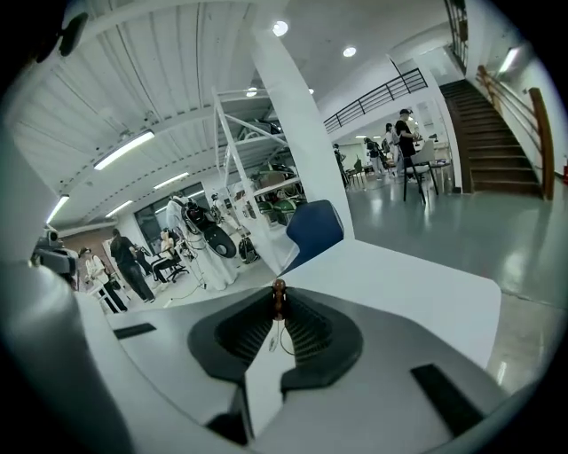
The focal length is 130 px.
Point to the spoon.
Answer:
[279, 293]

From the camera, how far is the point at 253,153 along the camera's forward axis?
134.5 cm

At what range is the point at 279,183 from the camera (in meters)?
1.140

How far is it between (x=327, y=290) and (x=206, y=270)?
169.2 cm

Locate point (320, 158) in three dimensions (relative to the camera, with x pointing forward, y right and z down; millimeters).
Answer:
(959, 291, -507)

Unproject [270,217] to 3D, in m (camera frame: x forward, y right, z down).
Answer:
(1.526, -0.148, -0.069)

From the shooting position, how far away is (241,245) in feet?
7.389

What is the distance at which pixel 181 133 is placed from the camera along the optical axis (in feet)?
7.014

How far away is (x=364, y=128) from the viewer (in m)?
5.029

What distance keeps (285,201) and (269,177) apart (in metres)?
0.298

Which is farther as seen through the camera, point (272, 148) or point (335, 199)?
point (272, 148)

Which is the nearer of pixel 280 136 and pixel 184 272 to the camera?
pixel 280 136

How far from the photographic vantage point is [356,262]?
1.535ft

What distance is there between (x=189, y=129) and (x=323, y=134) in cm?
291.9

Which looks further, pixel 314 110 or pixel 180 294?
pixel 180 294

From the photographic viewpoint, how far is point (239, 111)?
108.2 centimetres

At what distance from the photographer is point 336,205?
105.5cm

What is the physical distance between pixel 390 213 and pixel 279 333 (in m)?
2.173
